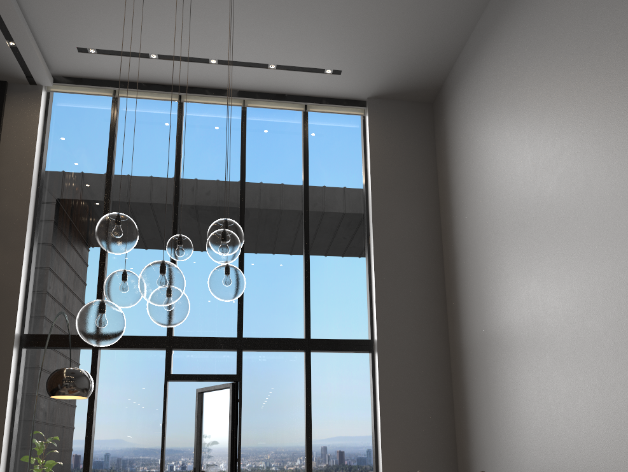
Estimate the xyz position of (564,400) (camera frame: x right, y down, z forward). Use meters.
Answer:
(2.09, 1.35, 4.47)

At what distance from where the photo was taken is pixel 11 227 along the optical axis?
6.82 metres

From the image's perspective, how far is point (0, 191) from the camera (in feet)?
22.9

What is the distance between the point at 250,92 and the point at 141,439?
4.83 meters

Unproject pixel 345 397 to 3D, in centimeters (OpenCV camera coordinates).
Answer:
(40, 203, 684)

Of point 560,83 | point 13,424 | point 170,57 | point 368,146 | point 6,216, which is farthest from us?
point 368,146

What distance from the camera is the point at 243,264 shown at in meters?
7.22

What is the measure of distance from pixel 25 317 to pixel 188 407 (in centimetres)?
1759

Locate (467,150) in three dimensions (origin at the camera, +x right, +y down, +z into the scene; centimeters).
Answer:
(185, -102, 697)

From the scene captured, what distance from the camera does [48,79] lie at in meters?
7.48

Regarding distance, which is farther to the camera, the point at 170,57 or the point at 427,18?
the point at 170,57

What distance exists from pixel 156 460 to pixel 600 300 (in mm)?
5010

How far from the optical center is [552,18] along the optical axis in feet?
17.4

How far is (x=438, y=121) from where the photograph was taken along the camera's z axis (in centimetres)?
809

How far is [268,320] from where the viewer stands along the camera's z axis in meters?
7.09

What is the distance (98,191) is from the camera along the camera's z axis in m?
7.43

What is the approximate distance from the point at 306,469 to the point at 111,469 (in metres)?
2.28

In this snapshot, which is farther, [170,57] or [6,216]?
[170,57]

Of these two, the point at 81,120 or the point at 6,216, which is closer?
the point at 6,216

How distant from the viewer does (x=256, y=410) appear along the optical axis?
6.63 metres

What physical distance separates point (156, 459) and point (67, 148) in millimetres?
4195

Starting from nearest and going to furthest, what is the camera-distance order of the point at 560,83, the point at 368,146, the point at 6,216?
the point at 560,83, the point at 6,216, the point at 368,146

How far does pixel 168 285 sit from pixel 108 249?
610 mm
